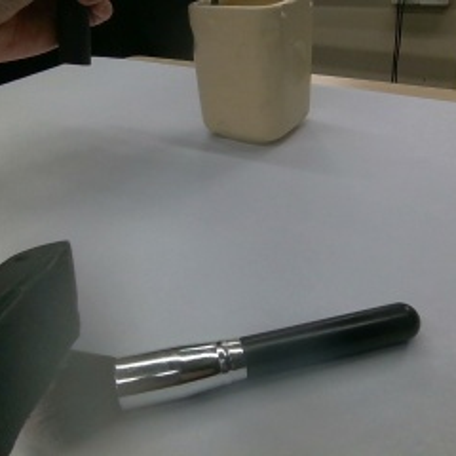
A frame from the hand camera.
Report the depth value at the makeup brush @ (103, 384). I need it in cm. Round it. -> 18
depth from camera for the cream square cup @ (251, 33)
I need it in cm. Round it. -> 30
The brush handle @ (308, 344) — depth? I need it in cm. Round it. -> 17
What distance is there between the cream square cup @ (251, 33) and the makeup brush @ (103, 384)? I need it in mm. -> 251
